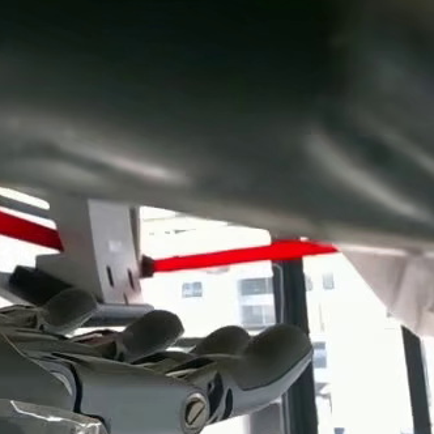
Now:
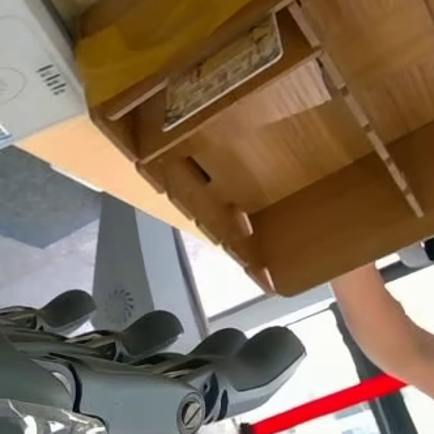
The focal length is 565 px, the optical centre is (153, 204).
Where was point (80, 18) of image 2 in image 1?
out of view
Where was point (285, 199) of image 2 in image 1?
out of view
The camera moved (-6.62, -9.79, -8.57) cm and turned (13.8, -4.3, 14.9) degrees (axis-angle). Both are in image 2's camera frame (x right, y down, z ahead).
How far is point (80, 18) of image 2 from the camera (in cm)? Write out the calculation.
Same point in image 1: out of view, so can't triangulate
Depth ≈ 28.6 cm
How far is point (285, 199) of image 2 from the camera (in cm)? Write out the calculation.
Same point in image 1: out of view, so can't triangulate
Depth ≈ 36.1 cm
